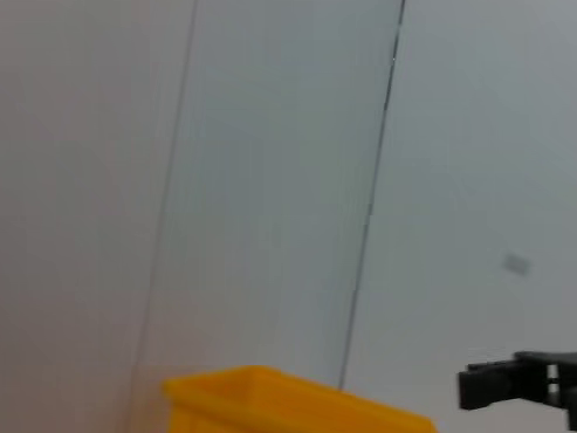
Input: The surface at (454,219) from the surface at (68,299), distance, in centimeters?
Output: 52.5
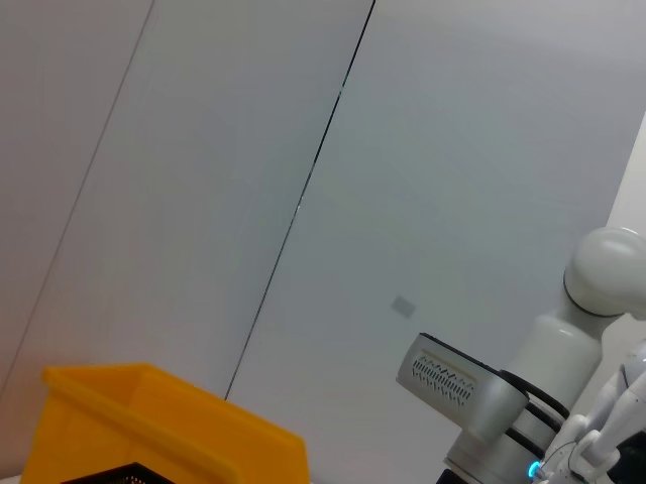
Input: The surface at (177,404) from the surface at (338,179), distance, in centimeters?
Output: 41.6
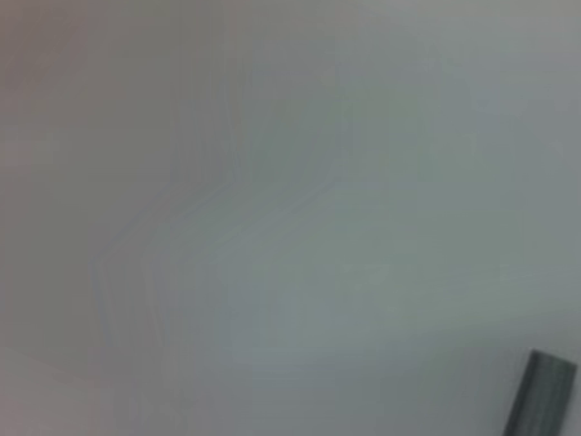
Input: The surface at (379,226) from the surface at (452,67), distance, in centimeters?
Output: 5.2
